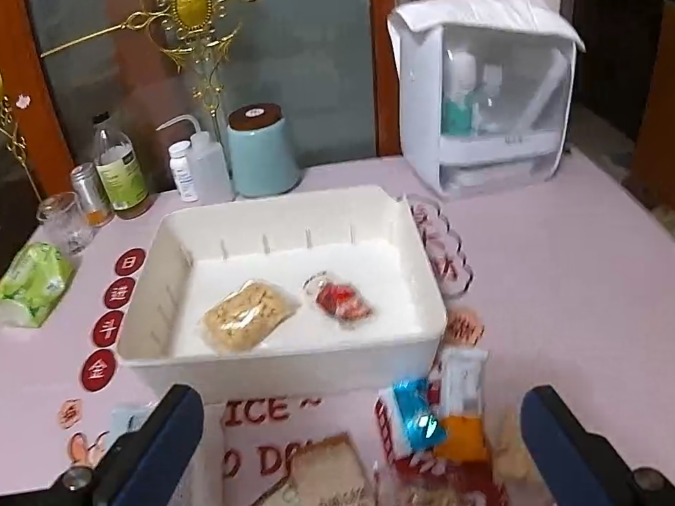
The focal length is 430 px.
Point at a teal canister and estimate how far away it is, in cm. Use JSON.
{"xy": [261, 156], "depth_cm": 63.7}
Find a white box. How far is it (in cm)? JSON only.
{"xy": [358, 235], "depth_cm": 57.7}
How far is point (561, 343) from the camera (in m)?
0.444
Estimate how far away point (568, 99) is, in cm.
58.3
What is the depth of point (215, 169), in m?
0.637
